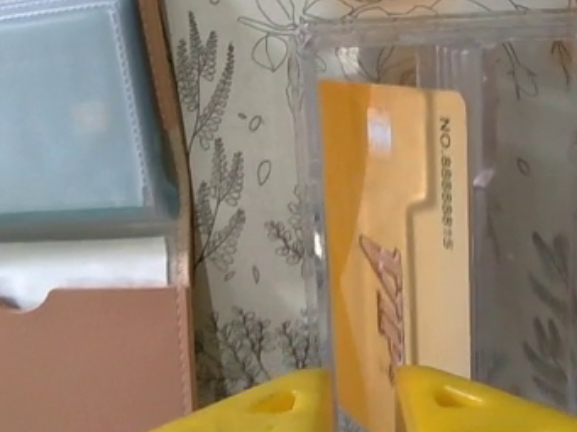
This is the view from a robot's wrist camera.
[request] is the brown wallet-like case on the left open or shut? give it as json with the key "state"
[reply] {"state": "open"}
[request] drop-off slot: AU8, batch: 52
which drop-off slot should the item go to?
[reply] it should go to slot AU8.
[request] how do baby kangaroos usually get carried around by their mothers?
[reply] they ride in a pouch on their mother's belly.
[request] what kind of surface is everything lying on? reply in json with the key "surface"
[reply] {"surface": "pale cloth or covering with a leafy plant print"}
[request] I need to know: is the credit card @ (395, 249) over 30 centimeters from the camera?
[reply] No.
[request] Tell me: pixel (63, 66) or pixel (532, 95), which is nearer the camera?
[reply] Pixel (532, 95).
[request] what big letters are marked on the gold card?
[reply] vip
